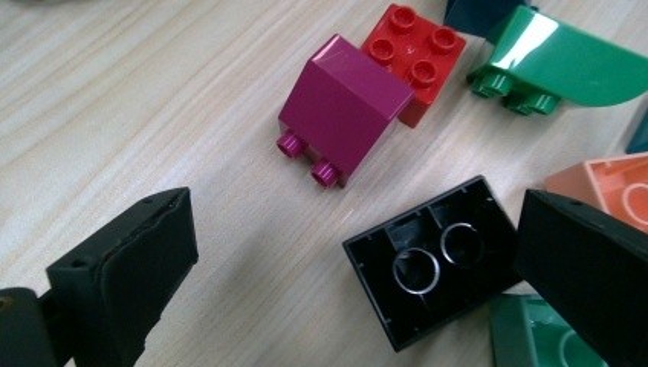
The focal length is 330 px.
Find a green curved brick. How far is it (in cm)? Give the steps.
Pixel: (558, 64)
Edge pixels: (492, 45), (621, 102)
Span in the image = sqrt((621 - 492)^2 + (102 - 45)^2) = 141 px
True span ≈ 4.3 cm
Depth = focal length * true span / span in the image = 330 * 4.3 / 141 = 10.1 cm
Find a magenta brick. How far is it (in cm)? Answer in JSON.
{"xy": [344, 107], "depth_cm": 10.1}
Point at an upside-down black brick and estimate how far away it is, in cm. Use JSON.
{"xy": [436, 282], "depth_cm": 9.3}
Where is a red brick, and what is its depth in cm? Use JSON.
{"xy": [416, 52], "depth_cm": 11.8}
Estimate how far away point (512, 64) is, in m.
0.107
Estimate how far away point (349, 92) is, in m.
0.099
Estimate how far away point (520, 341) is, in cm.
9.4
